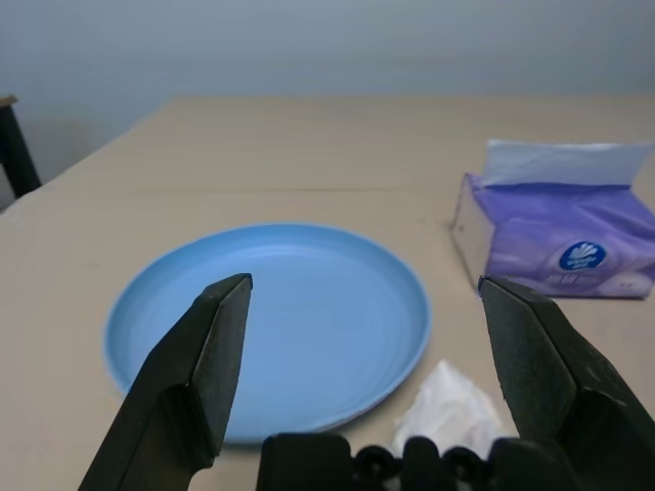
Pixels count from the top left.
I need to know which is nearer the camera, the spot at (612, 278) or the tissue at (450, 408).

the tissue at (450, 408)

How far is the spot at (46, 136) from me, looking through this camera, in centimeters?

~137.0 cm

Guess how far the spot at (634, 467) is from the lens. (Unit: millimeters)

~66 mm

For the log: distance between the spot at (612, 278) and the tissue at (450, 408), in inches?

~6.2 in

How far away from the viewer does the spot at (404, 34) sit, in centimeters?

~117.9 cm

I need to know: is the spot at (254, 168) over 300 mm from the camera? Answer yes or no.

yes

